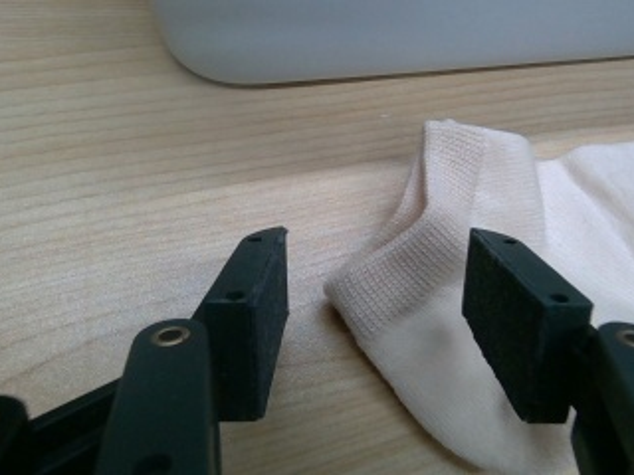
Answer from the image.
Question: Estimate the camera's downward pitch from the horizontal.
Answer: 59°

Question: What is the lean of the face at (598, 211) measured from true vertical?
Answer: 88°

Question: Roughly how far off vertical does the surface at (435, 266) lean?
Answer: 40°

